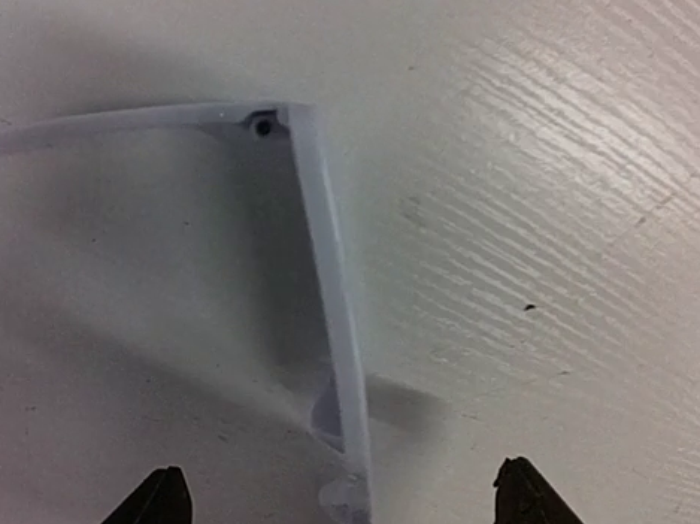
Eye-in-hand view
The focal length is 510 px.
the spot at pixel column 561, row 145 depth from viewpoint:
4.2 in
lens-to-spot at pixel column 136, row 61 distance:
4.0 in
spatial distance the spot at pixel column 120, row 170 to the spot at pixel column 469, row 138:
3.2 in
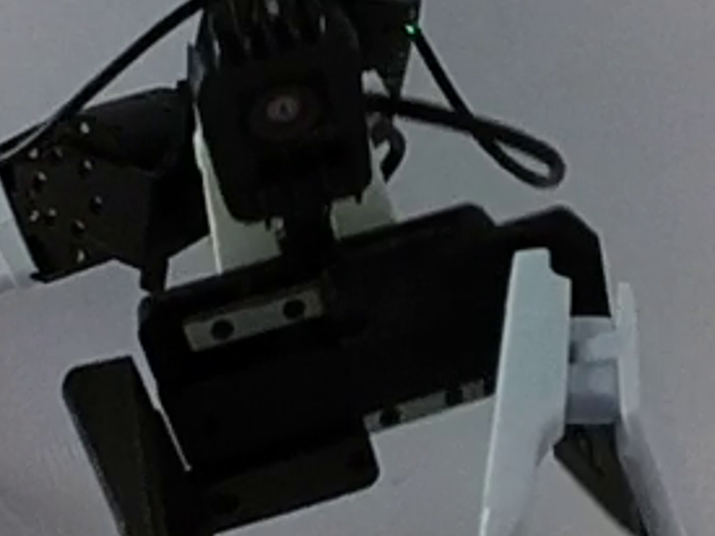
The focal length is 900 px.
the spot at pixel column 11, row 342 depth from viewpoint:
25.6 in
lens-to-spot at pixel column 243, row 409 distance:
9.5 in
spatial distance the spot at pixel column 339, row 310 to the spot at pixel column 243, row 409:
1.5 in
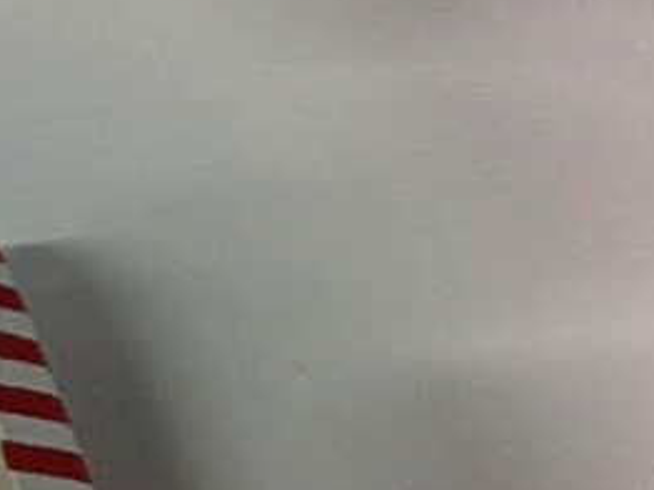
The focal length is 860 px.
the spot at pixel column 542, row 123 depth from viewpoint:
7.7 in
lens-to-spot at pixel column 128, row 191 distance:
6.8 in
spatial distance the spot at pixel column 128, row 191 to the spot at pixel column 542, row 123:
3.7 in
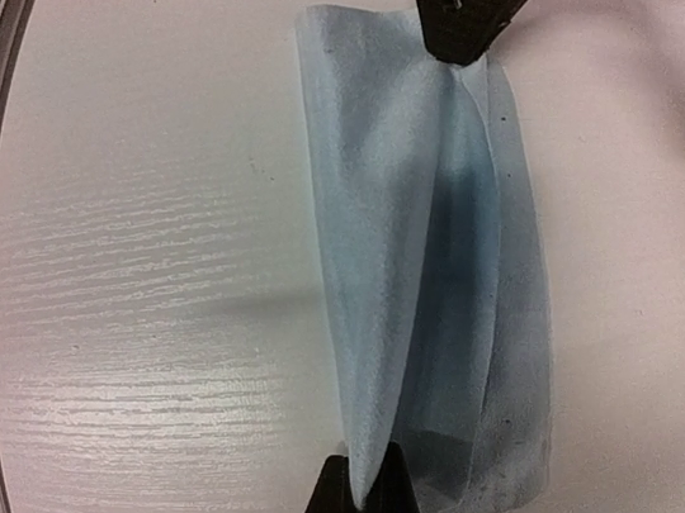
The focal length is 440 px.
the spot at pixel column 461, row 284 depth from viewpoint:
4.2 in
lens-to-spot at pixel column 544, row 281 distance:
4.3 in
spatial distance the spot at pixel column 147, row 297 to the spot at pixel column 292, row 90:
2.7 in
